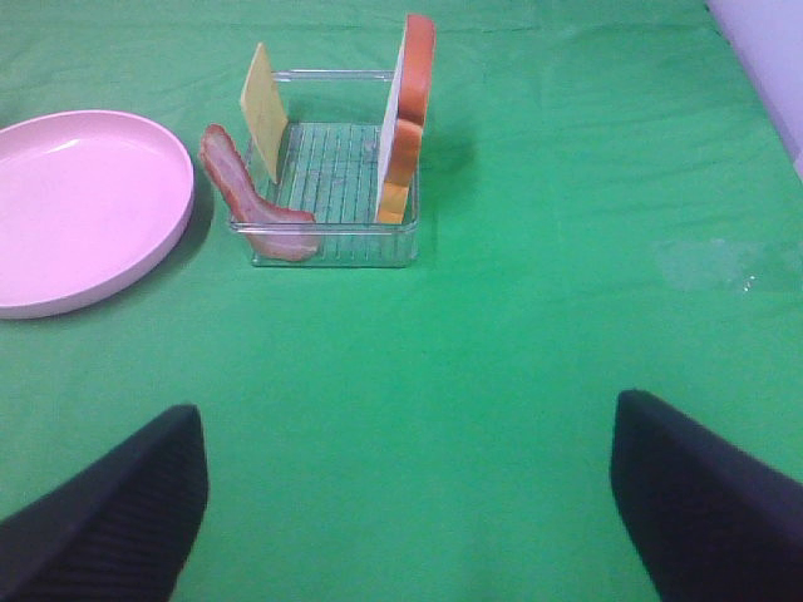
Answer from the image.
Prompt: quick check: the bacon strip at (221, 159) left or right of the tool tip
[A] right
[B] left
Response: B

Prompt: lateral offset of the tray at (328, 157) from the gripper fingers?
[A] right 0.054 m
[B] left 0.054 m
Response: B

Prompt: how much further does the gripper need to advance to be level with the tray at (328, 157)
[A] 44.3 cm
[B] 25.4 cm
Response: A

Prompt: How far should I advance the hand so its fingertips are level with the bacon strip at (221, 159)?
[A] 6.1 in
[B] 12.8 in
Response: B

